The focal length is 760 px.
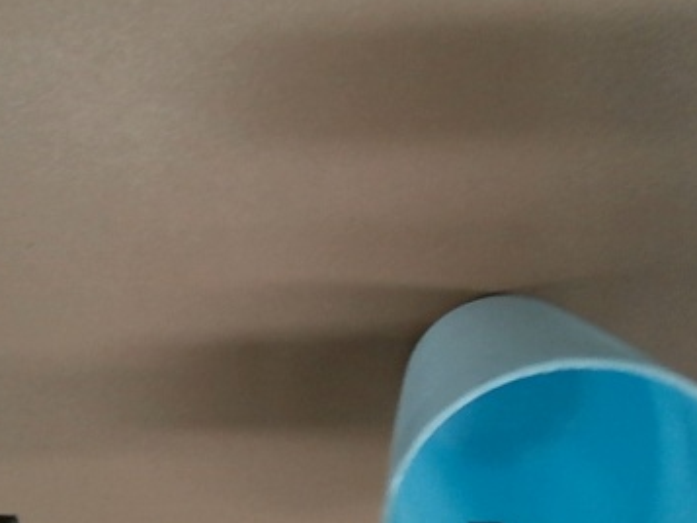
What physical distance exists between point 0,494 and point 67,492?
0.023 m

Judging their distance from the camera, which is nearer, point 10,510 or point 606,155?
point 606,155

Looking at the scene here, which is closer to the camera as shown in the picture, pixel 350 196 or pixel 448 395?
pixel 448 395

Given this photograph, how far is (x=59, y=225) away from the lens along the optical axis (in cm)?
22.0

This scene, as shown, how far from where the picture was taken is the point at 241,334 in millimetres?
227

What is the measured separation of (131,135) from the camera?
0.701 feet

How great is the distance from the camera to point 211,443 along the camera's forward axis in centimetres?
23.5

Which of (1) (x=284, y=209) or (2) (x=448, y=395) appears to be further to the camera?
(1) (x=284, y=209)

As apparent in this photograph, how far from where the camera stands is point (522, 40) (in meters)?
0.208

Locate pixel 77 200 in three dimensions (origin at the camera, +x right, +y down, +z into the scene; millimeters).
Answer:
(-80, -18, 218)

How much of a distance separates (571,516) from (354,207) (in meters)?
0.103

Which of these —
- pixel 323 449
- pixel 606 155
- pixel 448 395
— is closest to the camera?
pixel 448 395

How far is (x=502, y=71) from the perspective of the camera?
210mm

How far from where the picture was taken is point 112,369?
0.753 ft

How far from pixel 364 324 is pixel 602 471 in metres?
0.078

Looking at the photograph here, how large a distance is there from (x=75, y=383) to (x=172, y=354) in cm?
3.3

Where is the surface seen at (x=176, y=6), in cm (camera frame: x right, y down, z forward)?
(-4.7, -7.0, 20.6)

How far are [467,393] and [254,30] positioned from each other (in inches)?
4.61

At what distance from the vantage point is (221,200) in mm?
218

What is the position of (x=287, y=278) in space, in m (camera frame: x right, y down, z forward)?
(-0.018, 0.005, 0.223)

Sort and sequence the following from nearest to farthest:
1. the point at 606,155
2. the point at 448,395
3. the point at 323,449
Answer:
the point at 448,395, the point at 606,155, the point at 323,449

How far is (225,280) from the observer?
8.78 inches

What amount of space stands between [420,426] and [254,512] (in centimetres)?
10.9
